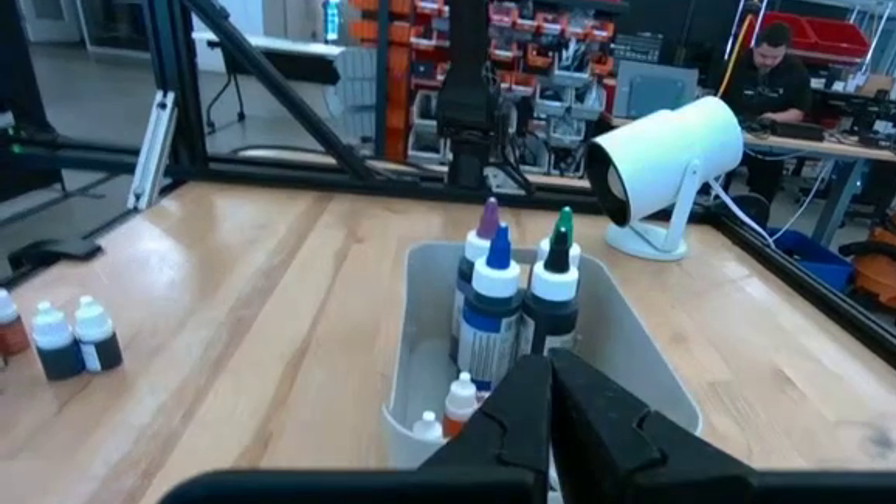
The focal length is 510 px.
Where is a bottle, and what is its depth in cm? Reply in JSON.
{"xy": [95, 324], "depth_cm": 30.3}
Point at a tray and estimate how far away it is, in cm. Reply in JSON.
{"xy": [614, 345], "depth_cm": 32.5}
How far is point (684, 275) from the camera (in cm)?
56.4
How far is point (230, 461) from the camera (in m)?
0.27
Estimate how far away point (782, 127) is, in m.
2.49
